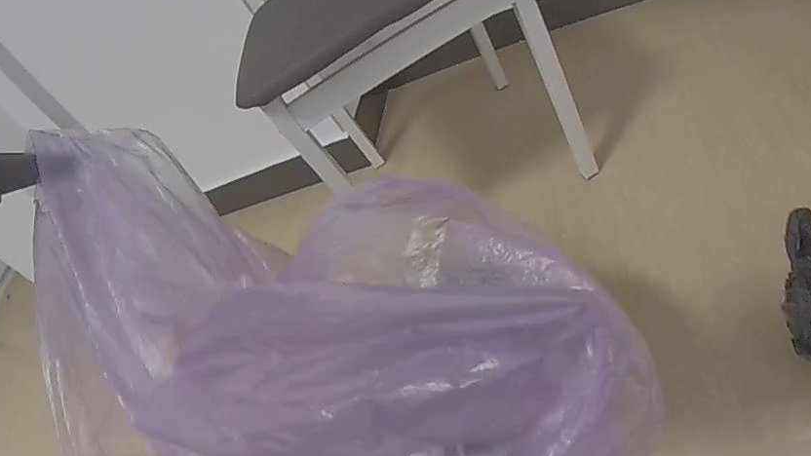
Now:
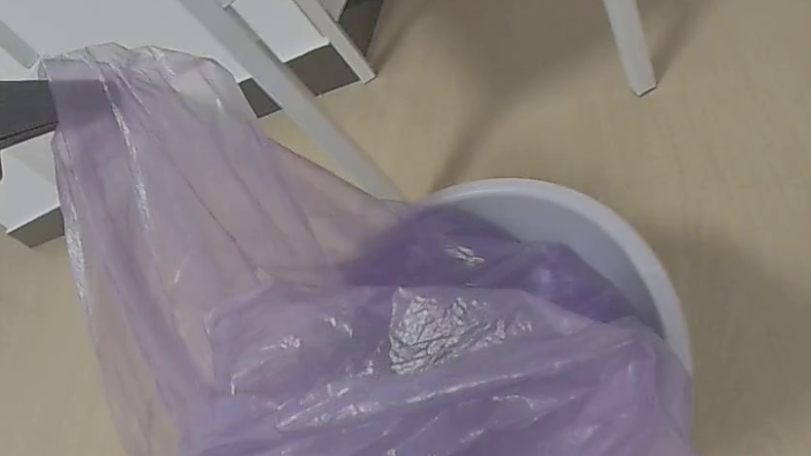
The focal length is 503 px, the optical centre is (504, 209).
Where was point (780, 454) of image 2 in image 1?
[683, 417]
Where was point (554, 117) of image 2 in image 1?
[525, 195]
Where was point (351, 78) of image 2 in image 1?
[365, 163]
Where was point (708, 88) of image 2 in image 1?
[636, 171]
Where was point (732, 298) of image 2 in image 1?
[649, 317]
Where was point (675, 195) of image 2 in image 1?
[610, 249]
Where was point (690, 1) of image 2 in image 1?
[626, 103]
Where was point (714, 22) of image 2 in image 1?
[643, 120]
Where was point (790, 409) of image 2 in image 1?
[689, 388]
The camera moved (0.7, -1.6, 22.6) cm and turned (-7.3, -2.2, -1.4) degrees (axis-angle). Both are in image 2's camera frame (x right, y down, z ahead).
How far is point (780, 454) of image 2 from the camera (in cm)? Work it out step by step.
In image 1: (683, 417)
Lens distortion: too large to triangulate
Estimated depth ~ 35.2 cm
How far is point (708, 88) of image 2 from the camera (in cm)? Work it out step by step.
In image 1: (636, 171)
Lens distortion: too large to triangulate
Estimated depth ~ 57.3 cm
